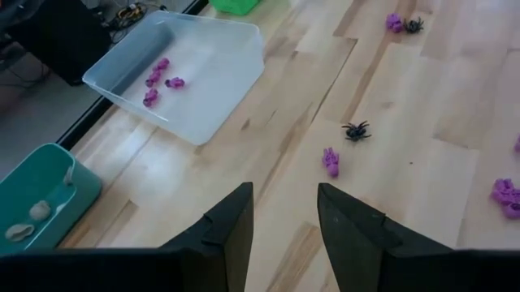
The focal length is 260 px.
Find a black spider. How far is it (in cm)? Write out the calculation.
Location: (356, 130)
Edge pixels: (346, 134), (365, 128)
Size in the image = sqrt((365 - 346)^2 + (134 - 128)^2) = 20 px
True size ≈ 2.3 cm
Depth = focal length * true size / size in the image = 260 * 2.3 / 20 = 29.9 cm
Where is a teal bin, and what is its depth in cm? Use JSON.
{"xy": [49, 178], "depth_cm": 38.3}
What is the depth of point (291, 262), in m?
0.26
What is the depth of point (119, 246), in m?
0.32
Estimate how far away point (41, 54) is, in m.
1.98
